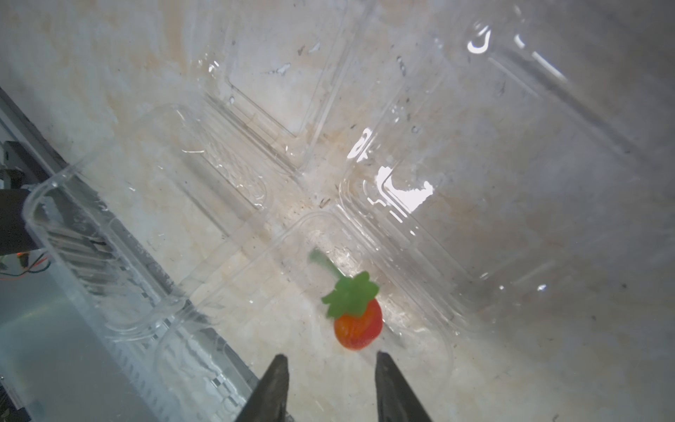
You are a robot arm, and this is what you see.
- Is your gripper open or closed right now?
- It is open.
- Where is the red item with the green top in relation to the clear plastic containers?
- The red item with the green top is in one of the clear plastic containers.
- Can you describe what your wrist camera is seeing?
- Several clear plastic containers sit on a pale, stained surface, and one of them has a red strawberry-like item with a green leafy top in it. Two dark gripper fingers reach in from the bottom edge, and some dark equipment and a wire are visible at the left.
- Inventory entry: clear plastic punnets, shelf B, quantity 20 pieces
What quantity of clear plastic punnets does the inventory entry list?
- The entry lists 20 pieces.
- Where along the depth axis is the berry container seen at (285, 292), counting from the camera?
- 16.3 centimetres
